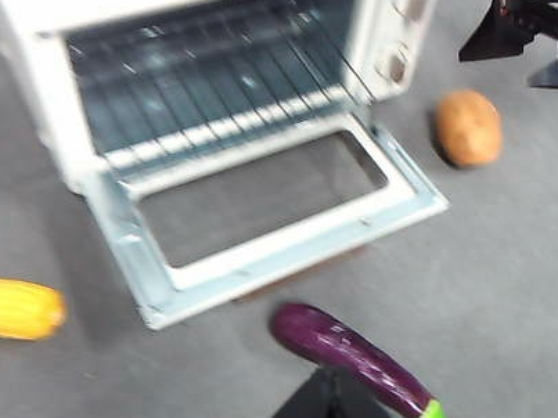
> Which is at less depth: the round orange-brown potato or the purple eggplant?
The purple eggplant
> Let me check the distance from the cream-white oven @ x=209, y=53 to the round orange-brown potato @ x=468, y=129. A rough figure will do.
~281 millimeters
> how wide the round orange-brown potato is? A rough figure will do.
~67 millimeters
> what is distance of the cream-white oven to the camera
A rough figure will do.
~664 millimeters
